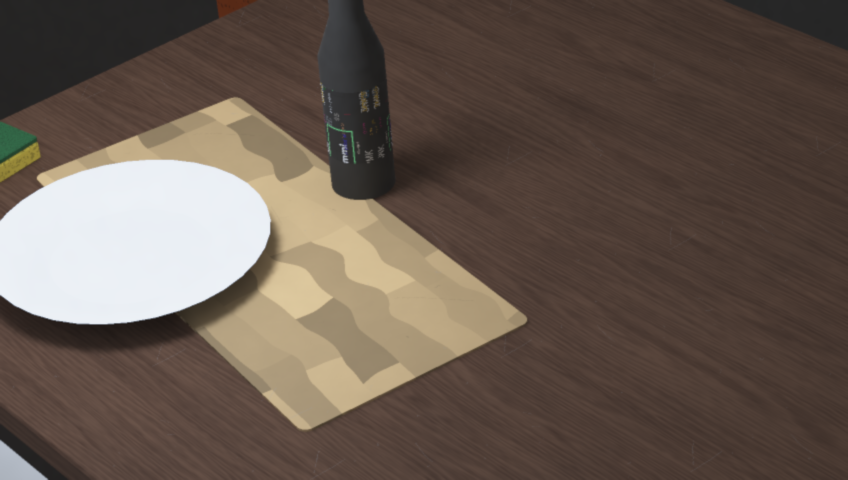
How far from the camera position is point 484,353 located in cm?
164.5

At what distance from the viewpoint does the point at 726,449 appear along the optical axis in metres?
1.53

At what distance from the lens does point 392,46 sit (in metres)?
2.08

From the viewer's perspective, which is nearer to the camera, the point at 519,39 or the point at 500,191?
the point at 500,191

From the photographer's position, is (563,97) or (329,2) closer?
(329,2)

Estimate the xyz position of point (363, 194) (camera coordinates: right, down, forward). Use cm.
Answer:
(-5.6, -4.2, 183.7)

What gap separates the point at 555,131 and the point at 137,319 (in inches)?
18.71

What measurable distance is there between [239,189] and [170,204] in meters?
0.07

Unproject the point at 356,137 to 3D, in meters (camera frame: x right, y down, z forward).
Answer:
(-0.061, -0.093, 1.801)

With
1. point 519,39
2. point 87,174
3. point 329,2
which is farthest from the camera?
point 519,39

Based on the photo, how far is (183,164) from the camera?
6.127 feet

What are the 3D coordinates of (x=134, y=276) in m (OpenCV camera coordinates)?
(-0.255, 0.032, 1.757)

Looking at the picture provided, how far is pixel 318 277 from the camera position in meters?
1.74

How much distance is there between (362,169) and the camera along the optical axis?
1821mm

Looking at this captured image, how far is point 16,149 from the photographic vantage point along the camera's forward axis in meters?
1.91

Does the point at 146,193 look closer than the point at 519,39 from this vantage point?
Yes

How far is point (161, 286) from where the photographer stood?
5.714ft

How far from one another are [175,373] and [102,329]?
0.314ft

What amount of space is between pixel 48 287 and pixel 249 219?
7.42 inches

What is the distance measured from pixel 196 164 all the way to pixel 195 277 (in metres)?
0.16

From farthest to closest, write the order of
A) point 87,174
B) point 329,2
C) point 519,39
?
point 519,39
point 87,174
point 329,2

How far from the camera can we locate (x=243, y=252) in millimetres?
1755

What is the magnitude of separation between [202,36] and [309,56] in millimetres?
130
